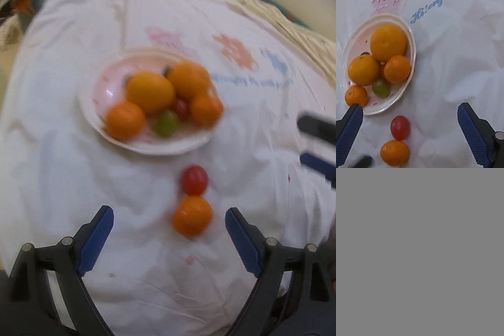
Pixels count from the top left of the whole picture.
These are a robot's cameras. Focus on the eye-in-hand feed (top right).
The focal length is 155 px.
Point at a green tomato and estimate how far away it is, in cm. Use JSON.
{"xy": [381, 87], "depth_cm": 25.7}
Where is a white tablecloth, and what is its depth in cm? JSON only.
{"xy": [503, 73], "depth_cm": 16.1}
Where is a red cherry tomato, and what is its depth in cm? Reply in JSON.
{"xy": [400, 127], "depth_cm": 21.7}
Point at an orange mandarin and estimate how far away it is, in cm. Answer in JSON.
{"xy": [394, 152], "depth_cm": 19.4}
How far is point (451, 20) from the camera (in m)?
0.218
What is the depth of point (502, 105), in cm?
14.7
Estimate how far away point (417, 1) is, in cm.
27.5
